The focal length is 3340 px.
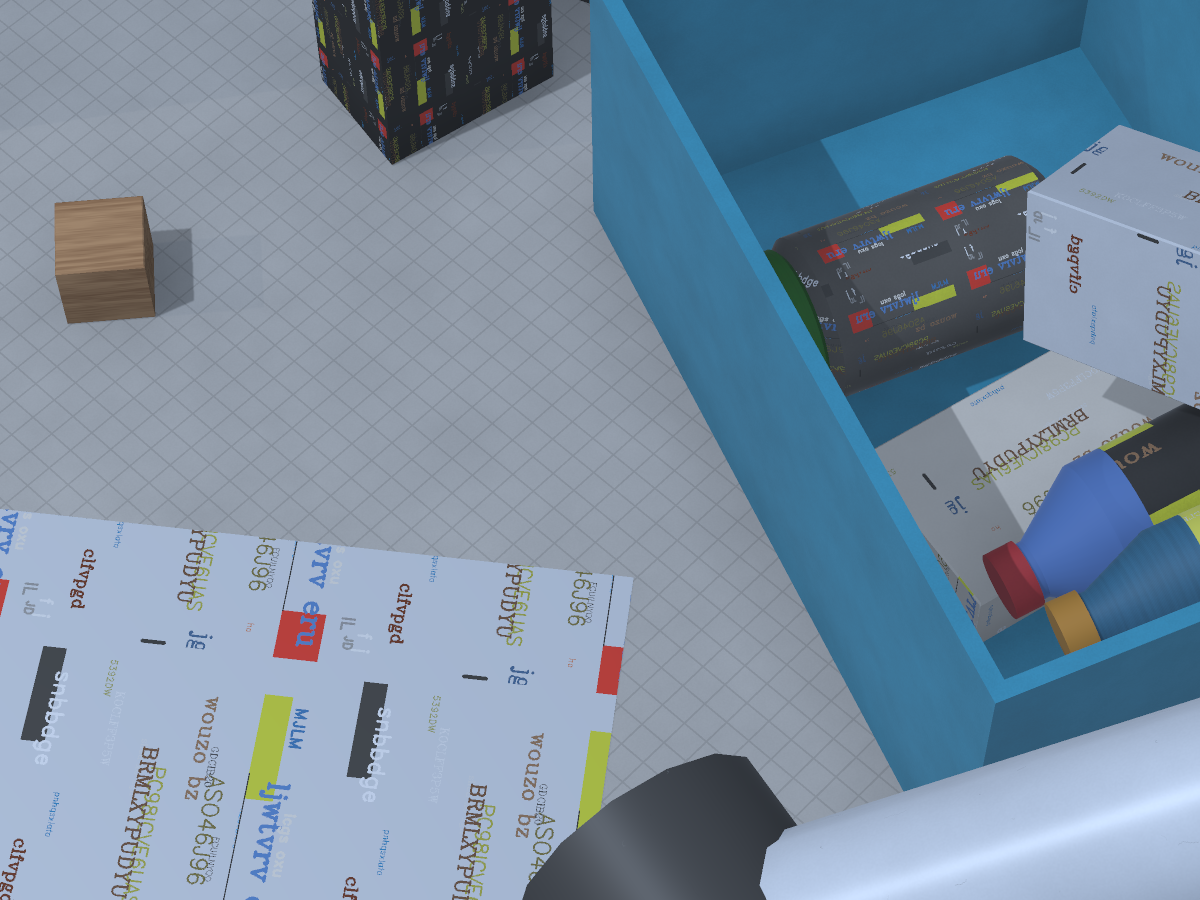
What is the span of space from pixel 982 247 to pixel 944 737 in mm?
250

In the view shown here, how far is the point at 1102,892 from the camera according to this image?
927 millimetres

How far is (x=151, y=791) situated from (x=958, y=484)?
1.208 ft

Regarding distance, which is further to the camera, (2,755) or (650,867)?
(2,755)

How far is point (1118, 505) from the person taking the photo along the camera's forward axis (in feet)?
4.470

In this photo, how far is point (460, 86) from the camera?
156.9 centimetres

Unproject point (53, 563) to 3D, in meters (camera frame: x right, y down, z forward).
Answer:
(-0.240, 0.050, 1.470)

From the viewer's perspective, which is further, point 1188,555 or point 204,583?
point 204,583

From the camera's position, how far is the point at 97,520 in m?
1.482

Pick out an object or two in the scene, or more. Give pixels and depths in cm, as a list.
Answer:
- bottle (1100, 510): 136.3 cm
- block (104, 259): 150.7 cm

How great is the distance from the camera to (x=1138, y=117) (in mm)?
1576

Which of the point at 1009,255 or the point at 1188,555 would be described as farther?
the point at 1009,255

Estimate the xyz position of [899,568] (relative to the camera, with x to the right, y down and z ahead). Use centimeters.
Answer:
(11.6, 4.6, 129.6)

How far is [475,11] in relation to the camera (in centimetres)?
153.1

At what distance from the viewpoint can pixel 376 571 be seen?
1467 millimetres

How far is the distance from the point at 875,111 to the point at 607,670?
12.61 inches

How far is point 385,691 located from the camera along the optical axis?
143.6 centimetres

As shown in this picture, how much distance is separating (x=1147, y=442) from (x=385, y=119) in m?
0.400
